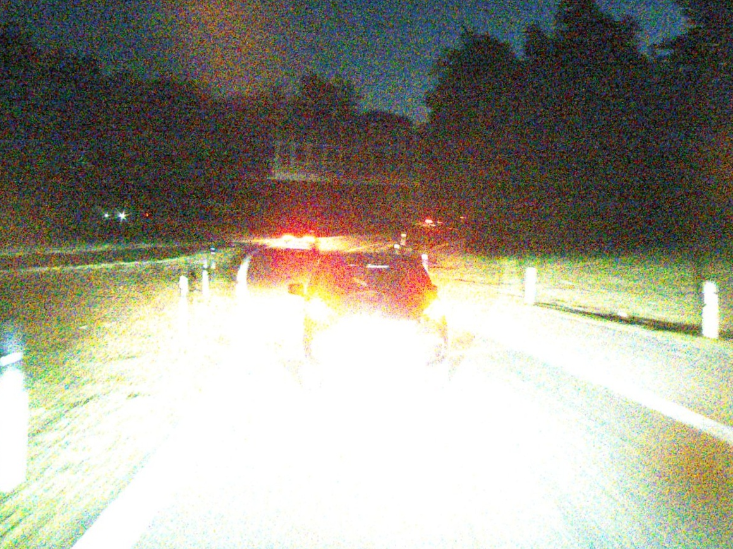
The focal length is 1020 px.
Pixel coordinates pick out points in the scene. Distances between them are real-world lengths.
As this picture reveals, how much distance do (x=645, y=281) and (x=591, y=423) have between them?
2809cm

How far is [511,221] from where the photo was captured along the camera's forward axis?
168 feet

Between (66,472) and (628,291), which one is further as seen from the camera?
(628,291)

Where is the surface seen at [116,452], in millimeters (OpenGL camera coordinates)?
(-1867, -1277, -7847)

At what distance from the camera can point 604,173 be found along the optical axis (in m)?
46.5

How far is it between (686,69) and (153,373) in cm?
4041

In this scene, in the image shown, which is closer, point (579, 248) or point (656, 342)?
point (656, 342)

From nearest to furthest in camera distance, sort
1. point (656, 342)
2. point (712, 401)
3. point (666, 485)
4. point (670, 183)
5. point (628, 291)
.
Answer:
point (666, 485) < point (712, 401) < point (656, 342) < point (628, 291) < point (670, 183)

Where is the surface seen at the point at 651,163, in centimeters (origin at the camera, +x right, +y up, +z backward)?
(1396, 522, -4912)

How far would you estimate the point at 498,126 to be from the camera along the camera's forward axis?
167 ft

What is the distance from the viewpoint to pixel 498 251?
5462cm

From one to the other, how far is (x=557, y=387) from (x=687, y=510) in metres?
5.30

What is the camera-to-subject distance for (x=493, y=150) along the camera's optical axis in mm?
53018

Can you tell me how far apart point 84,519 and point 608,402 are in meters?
5.85

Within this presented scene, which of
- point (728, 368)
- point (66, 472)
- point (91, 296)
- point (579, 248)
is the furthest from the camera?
point (579, 248)

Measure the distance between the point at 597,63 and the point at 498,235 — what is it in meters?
11.1

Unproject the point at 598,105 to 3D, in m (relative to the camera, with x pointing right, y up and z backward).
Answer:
(10.58, 7.40, -45.90)

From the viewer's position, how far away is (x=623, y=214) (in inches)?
1932

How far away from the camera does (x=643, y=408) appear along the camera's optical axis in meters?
9.83

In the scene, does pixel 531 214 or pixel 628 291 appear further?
pixel 531 214

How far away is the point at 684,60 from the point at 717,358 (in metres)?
37.9

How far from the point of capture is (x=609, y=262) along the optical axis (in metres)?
45.4

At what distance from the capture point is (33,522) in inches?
230
